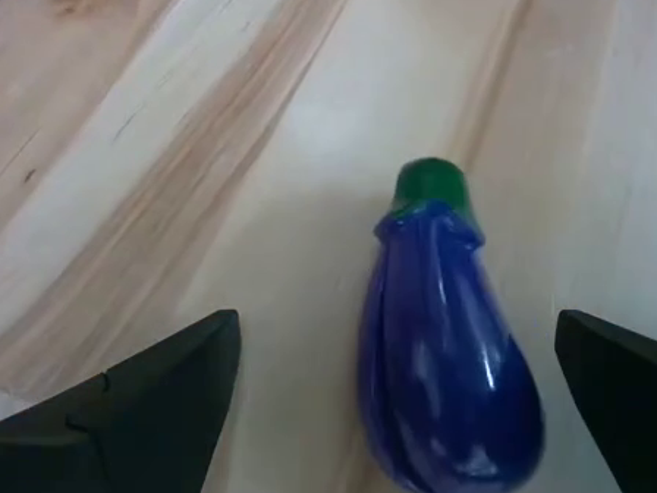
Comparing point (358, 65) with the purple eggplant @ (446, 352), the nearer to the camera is the purple eggplant @ (446, 352).
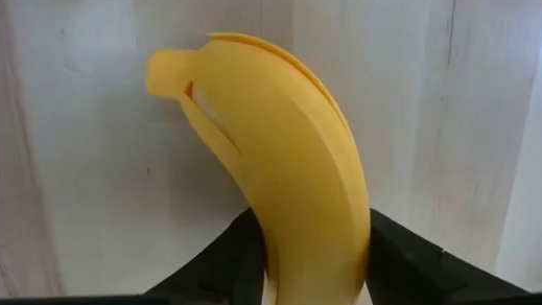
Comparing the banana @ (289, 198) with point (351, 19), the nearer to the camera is the banana @ (289, 198).
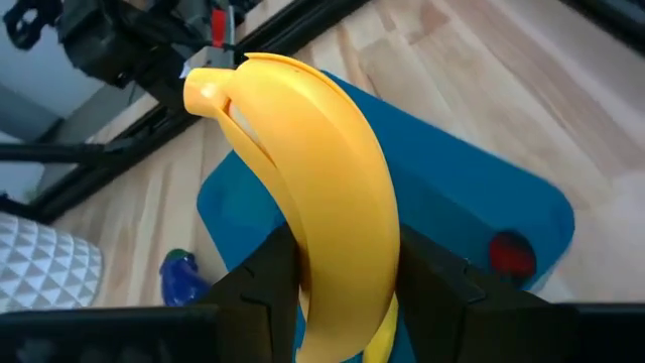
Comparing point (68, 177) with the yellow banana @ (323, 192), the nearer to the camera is the yellow banana @ (323, 192).
